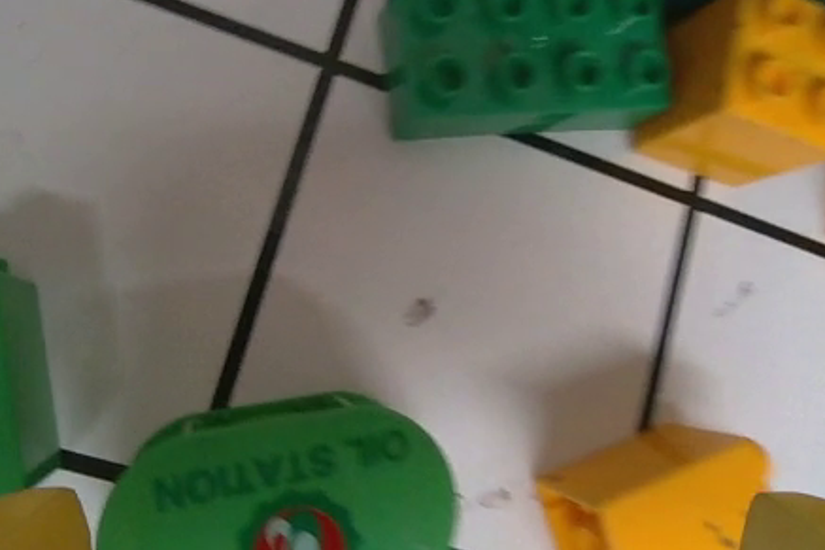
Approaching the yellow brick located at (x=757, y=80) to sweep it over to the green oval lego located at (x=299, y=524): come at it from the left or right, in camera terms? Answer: right
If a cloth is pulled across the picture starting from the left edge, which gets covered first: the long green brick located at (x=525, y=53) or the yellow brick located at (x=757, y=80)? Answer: the long green brick
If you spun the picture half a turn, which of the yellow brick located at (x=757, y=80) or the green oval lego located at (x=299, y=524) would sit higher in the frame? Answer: the green oval lego
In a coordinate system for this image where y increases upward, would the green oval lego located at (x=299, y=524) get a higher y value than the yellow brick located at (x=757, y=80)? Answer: no
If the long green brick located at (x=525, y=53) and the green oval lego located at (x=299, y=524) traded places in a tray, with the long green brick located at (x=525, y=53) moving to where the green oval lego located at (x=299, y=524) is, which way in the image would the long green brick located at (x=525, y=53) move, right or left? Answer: left
